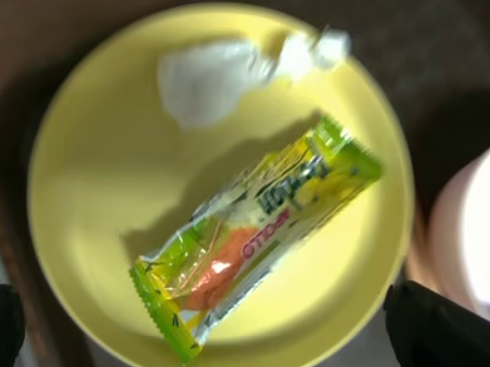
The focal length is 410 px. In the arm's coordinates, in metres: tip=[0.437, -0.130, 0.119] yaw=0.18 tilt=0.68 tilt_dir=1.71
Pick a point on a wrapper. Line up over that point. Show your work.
Wrapper: at (194, 279)
Where the gripper would land: (193, 278)
Gap right in the picture ≈ 0.000 m
Gap up in the picture ≈ 0.000 m
Picture right, in the arm's axes = (cos(yaw), sin(yaw)) = (cos(0.18), sin(0.18)) = (0.984, 0.179)
Picture up, in the arm's axes = (-sin(yaw), cos(yaw)) = (-0.179, 0.984)
Move = gap right * picture right + gap up * picture up = 0.000 * (0.984, 0.179) + 0.000 * (-0.179, 0.984) = (0.000, 0.000) m
Target = tip + move = (0.437, -0.130) + (0.000, 0.000) = (0.437, -0.130) m
Length of the move = sqrt(0.000^2 + 0.000^2) = 0.000 m
Lined up already (within 0.02 m)? 0.000 < 0.02, so yes
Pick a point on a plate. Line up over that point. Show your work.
Plate: at (125, 172)
Where the gripper would land: (193, 278)
Gap right in the picture ≈ -0.038 m
Gap up in the picture ≈ 0.055 m
Picture right, in the arm's axes = (cos(yaw), sin(yaw)) = (cos(0.18), sin(0.18)) = (0.984, 0.179)
Picture up, in the arm's axes = (-sin(yaw), cos(yaw)) = (-0.179, 0.984)
Move = gap right * picture right + gap up * picture up = -0.038 * (0.984, 0.179) + 0.055 * (-0.179, 0.984) = (-0.047, 0.047) m
Target = tip + move = (0.437, -0.130) + (-0.047, 0.047) = (0.390, -0.083) m
Length of the move = sqrt((-0.047)^2 + 0.047^2) = 0.066 m
Lined up already (within 0.02 m)? 0.066 >= 0.02, so no
